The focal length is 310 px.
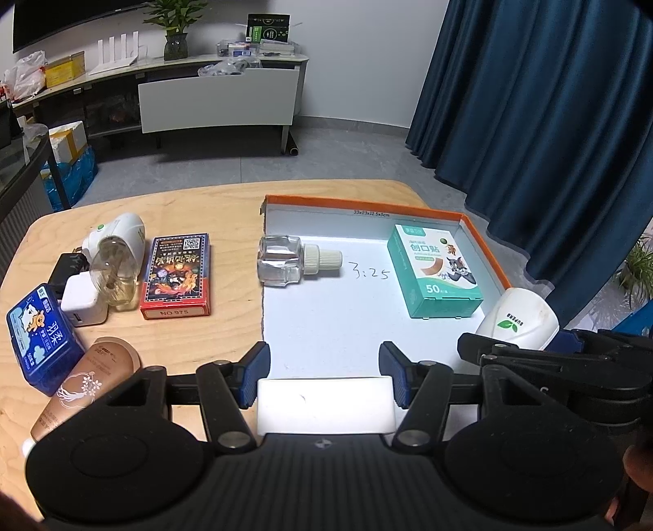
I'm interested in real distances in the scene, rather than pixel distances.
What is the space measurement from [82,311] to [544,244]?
1.25 metres

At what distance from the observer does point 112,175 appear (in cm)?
100.6

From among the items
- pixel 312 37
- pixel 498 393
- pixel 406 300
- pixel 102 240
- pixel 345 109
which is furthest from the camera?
pixel 345 109

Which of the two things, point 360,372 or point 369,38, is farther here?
point 369,38

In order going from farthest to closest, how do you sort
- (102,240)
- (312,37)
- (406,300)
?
1. (312,37)
2. (406,300)
3. (102,240)

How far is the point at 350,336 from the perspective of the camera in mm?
249

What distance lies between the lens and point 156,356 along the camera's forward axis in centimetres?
20.6

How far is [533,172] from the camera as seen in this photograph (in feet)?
2.87

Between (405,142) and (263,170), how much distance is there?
898 mm

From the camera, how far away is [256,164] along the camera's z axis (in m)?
1.19

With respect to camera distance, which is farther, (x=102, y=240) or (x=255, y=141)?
(x=255, y=141)

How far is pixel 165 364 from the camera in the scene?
0.667 feet

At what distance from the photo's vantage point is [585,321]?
816mm

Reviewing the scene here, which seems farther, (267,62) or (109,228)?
(267,62)

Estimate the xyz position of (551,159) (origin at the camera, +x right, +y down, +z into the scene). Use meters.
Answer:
(0.801, -0.427, 0.803)

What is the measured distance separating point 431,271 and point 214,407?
24.0 centimetres

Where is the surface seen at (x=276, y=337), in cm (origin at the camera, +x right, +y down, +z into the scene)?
(-4.0, 4.6, 23.8)

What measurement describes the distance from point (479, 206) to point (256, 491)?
1.40 meters

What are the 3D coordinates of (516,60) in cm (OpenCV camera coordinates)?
(78.6, -90.9, 82.8)

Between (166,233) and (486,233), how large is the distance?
1.19m

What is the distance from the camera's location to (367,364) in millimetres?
233

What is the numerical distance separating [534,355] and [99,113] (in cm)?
152.7

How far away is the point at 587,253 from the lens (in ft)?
2.29
